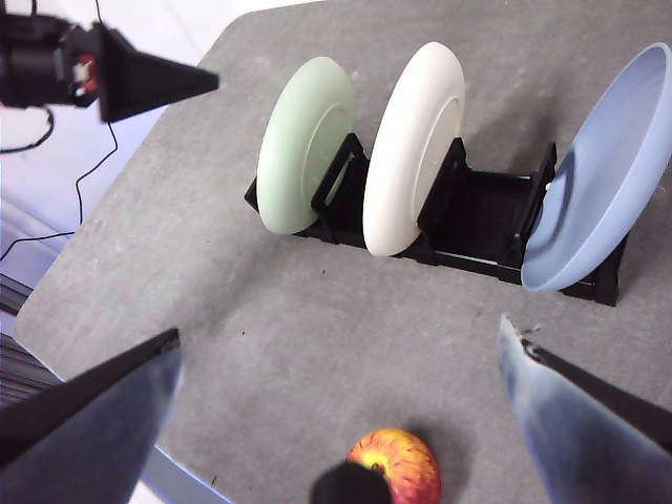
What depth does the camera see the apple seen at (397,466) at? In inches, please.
approximately 13.8 in

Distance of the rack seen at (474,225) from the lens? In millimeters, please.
approximately 499 mm

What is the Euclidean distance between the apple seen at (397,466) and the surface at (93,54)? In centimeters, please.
approximately 37.1 cm

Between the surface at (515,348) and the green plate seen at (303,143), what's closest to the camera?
the surface at (515,348)

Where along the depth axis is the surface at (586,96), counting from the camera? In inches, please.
approximately 20.7 in

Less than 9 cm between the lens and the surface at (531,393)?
no

